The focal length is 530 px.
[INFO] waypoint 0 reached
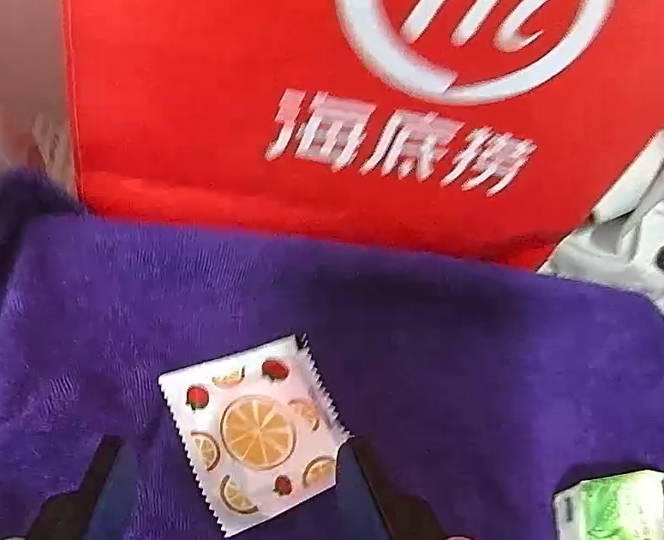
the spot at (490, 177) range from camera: 197 mm
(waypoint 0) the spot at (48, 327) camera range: 160 mm
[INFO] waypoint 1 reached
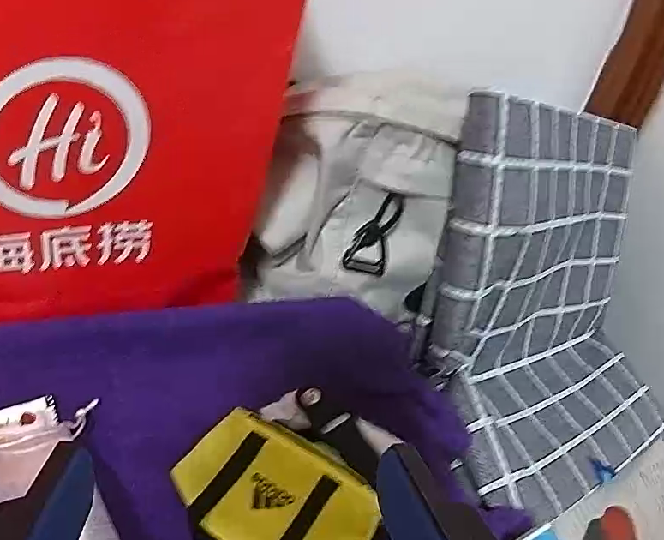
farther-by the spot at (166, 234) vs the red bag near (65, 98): 81 mm
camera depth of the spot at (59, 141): 213 mm
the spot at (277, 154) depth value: 358 mm
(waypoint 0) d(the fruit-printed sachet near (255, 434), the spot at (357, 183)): 99 mm
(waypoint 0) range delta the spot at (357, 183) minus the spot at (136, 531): 36 mm
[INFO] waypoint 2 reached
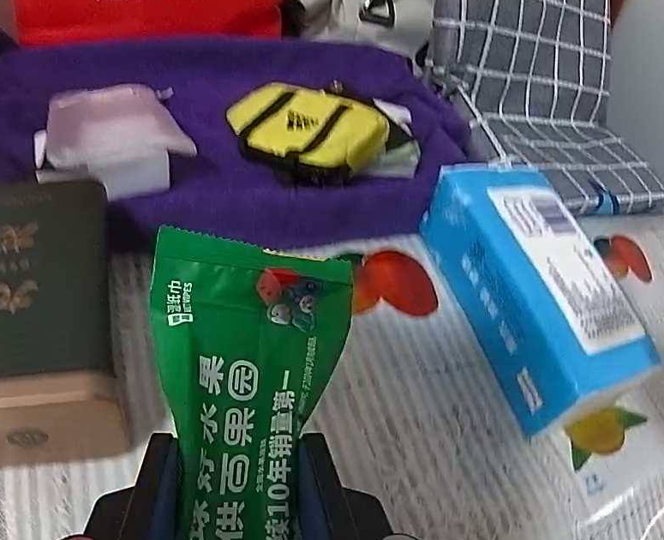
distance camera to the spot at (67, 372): 167 mm
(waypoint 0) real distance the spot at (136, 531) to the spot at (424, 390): 134 mm
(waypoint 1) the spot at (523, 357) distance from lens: 438 mm
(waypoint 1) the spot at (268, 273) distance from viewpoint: 407 mm
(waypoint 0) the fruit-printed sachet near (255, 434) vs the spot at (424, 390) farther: the spot at (424, 390)
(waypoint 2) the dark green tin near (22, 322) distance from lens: 175 mm
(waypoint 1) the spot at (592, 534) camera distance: 340 mm
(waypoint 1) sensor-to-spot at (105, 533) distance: 209 mm
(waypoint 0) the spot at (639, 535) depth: 200 mm
